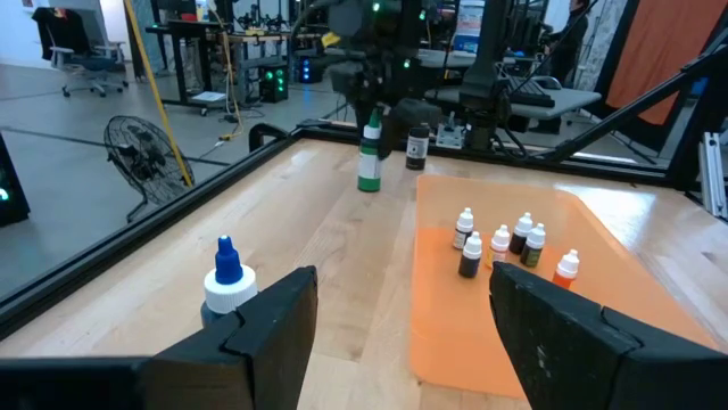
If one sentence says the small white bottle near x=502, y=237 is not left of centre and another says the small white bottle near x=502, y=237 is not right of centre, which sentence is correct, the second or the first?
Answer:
the first
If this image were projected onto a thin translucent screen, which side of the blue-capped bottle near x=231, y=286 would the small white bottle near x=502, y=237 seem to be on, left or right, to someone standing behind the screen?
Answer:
left
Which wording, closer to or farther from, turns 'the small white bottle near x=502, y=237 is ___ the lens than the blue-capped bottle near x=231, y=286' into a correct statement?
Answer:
farther from
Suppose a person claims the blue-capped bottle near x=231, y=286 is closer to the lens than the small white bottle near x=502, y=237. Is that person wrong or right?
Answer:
right
